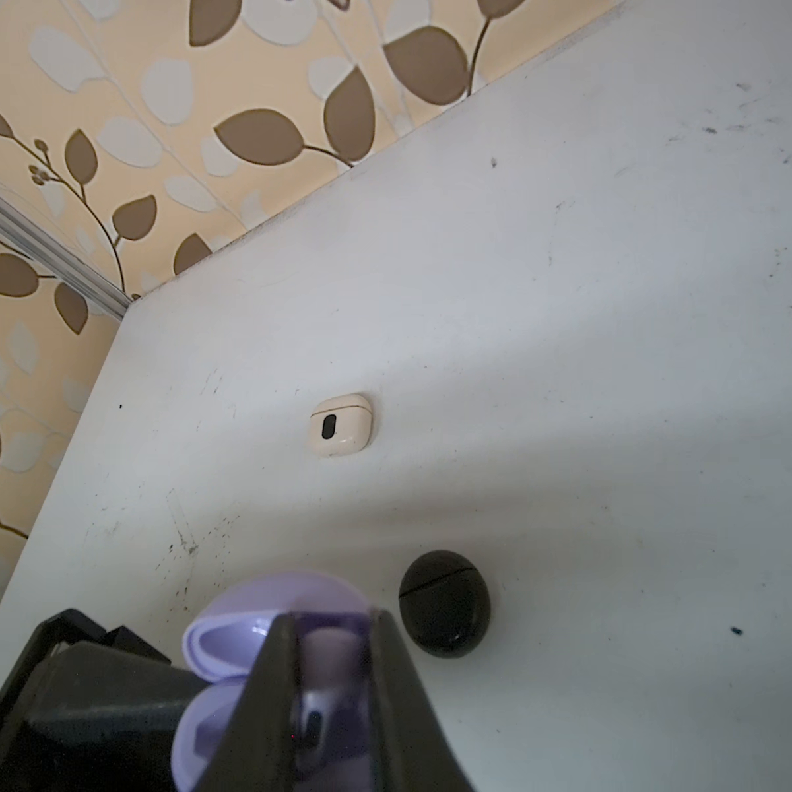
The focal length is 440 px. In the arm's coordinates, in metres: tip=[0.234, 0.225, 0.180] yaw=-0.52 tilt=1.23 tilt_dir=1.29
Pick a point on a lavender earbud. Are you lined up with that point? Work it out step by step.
Lavender earbud: pixel (320, 691)
Where the gripper would land if it went straight down: (327, 637)
Offset right in the picture ≈ 0.004 m
Offset up in the picture ≈ -0.011 m
Picture right, in the arm's axes = (cos(yaw), sin(yaw)) = (cos(-0.52), sin(-0.52)) = (0.868, -0.497)
Picture up, in the arm's axes = (-sin(yaw), cos(yaw)) = (0.497, 0.868)
Move = offset right × picture right + offset up × picture up = 0.004 × (0.868, -0.497) + (-0.011) × (0.497, 0.868) = (-0.002, -0.012) m
Target = tip + move = (0.234, 0.225) + (-0.002, -0.012) = (0.232, 0.213) m
Length of the move = √((-0.002)² + (-0.012)²) = 0.012 m
Lined up (within 0.02 m)? 0.012 < 0.02, so yes
